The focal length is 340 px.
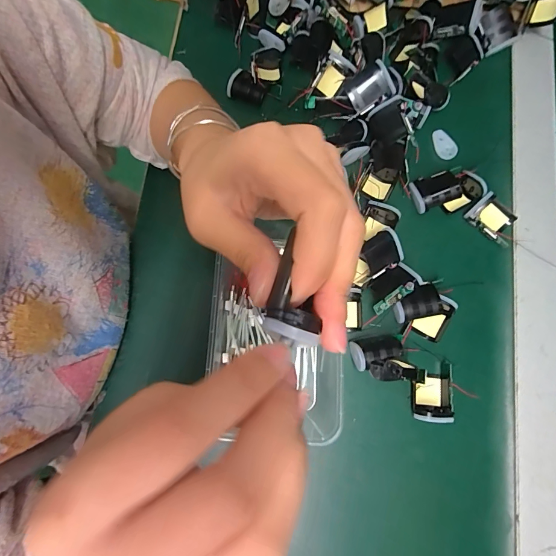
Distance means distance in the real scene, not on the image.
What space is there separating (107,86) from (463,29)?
0.37 meters

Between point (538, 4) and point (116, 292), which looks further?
point (538, 4)

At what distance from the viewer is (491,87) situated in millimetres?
389

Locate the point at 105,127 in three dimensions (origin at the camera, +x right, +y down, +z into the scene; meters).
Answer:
(-0.138, -0.121, 0.271)

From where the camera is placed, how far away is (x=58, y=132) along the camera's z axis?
24.6 cm

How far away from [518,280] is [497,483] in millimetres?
192

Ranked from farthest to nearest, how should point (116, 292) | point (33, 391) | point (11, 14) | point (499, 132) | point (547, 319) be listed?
point (499, 132) → point (547, 319) → point (116, 292) → point (33, 391) → point (11, 14)

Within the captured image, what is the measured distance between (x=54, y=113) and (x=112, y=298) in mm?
146

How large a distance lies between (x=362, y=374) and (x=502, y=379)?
0.14 metres

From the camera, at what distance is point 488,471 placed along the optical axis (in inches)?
12.09

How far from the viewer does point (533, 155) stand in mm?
367

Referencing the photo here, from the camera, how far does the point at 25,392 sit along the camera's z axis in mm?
228

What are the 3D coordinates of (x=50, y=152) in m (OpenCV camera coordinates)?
(-0.154, -0.085, 0.229)

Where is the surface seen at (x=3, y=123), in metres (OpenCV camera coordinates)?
(-0.159, -0.090, 0.196)

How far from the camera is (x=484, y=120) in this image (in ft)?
1.23

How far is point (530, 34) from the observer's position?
1.248ft

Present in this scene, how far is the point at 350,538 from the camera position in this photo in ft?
0.98

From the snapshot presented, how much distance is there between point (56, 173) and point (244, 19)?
0.29 meters

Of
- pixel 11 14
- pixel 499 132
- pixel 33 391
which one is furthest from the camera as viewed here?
pixel 499 132

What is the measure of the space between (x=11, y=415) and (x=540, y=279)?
458mm

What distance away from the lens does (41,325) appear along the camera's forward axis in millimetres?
231

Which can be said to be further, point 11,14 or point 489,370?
point 489,370

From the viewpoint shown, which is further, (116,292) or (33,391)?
(116,292)
